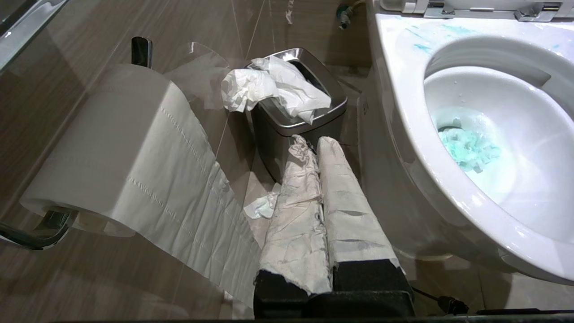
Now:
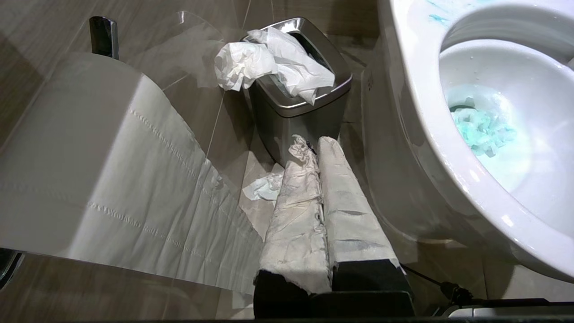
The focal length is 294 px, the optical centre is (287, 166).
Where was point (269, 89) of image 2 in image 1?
[271, 110]
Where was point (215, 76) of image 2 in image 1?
[221, 99]
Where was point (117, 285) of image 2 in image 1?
[129, 281]
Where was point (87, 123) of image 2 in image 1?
[128, 116]
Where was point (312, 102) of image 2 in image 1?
[310, 122]
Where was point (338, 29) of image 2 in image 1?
[335, 59]
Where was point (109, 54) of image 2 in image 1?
[145, 65]
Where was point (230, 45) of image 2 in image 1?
[235, 71]
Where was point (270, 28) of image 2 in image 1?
[271, 56]
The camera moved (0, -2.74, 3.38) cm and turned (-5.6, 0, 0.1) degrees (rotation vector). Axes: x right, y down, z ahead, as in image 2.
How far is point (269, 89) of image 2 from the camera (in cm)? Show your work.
Match in image 1: (271, 110)
Lens distortion: small
With the camera's turn undone = (271, 110) rotated by (5.6, 0, -0.1) degrees = (270, 80)
Disparity in y = 80 - 89 = -9 px, too small to triangulate
Depth ≈ 58.5 cm
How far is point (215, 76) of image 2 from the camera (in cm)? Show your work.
Match in image 1: (221, 99)
Lens distortion: small
With the camera's turn undone = (221, 99) rotated by (5.6, 0, -0.1) degrees = (219, 68)
Disparity in y = 68 - 76 = -8 px, too small to triangulate
Depth ≈ 55.7 cm
